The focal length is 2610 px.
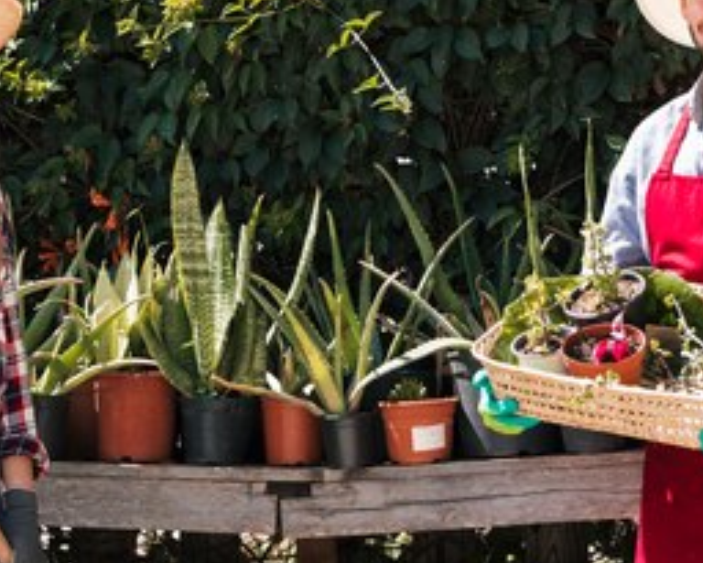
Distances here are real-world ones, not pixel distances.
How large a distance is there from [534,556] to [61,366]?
46.7 inches

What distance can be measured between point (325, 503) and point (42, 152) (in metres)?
1.11

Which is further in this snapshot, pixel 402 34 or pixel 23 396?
pixel 402 34

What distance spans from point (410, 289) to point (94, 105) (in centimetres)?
84

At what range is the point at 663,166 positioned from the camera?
455cm

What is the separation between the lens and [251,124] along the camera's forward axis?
5382 millimetres

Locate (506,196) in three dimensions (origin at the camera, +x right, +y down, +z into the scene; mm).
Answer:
(318, -174, 5371)

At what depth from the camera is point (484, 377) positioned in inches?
179

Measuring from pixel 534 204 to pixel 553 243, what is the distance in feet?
0.64

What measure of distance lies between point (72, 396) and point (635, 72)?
1.29 meters

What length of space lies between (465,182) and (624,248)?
809mm

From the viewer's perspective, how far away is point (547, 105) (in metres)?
5.31

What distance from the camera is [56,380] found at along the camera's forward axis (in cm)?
496

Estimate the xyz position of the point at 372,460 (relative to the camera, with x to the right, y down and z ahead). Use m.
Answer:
(0.04, 0.34, 4.95)

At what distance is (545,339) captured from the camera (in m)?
4.38

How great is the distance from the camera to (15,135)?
18.5 ft

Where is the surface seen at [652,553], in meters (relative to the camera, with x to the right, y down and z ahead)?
(0.53, 0.48, 4.56)

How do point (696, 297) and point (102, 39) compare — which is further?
point (102, 39)

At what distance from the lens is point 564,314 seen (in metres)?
4.40

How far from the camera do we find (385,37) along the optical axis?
5402mm
